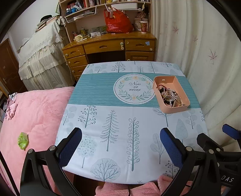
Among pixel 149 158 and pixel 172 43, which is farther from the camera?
pixel 172 43

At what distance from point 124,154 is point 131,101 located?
0.705 feet

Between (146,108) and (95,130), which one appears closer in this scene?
(95,130)

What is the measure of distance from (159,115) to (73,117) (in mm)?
358

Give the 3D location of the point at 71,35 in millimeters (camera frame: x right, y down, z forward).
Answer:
(-735, -1001, 984)

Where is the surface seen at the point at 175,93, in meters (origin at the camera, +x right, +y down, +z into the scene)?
(0.252, -0.042, 0.364)

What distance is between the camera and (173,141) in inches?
2.99

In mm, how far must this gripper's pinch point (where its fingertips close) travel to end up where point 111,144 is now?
196

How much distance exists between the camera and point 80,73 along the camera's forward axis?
4.045 feet

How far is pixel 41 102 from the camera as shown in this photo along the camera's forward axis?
0.618m

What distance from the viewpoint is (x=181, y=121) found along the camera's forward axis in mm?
305

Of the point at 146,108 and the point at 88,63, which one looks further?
the point at 88,63

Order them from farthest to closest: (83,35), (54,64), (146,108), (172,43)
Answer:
(83,35) → (54,64) → (172,43) → (146,108)

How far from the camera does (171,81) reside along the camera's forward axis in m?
0.417

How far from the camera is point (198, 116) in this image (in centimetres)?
30.1

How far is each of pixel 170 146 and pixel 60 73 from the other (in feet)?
4.789

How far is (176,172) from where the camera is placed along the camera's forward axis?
0.200 metres

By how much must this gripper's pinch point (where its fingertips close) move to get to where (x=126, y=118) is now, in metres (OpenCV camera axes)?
(0.023, 0.026, 0.213)

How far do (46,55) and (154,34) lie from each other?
55.71 inches

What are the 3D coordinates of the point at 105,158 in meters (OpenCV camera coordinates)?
(-0.050, 0.184, 0.264)

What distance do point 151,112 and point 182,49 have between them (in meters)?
0.503

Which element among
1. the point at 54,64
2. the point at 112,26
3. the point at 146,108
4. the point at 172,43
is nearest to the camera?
the point at 146,108

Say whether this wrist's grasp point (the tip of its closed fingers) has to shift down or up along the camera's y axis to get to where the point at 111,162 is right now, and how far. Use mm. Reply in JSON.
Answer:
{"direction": "down", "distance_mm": 159}

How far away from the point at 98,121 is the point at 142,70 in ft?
1.216

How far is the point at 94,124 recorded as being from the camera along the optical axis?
1.116 ft

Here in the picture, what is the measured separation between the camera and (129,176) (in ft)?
0.722

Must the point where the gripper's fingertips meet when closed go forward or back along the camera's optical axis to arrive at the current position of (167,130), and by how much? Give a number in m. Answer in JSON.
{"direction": "back", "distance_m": 0.033}
